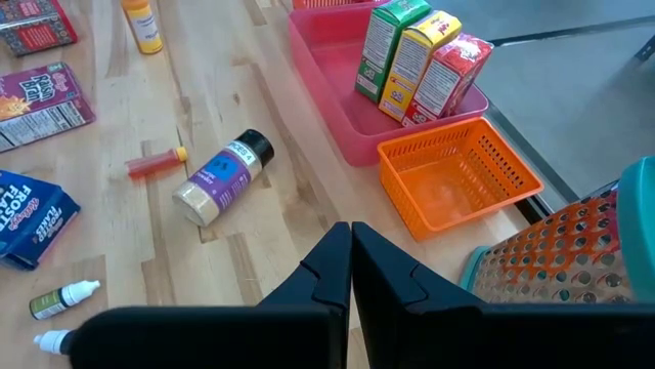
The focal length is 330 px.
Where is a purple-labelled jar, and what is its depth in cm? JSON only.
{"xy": [221, 176], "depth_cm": 33.0}
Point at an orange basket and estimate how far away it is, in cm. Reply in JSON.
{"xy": [457, 185], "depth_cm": 41.3}
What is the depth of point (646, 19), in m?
2.67
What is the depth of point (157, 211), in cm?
35.1
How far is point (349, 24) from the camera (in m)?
0.52
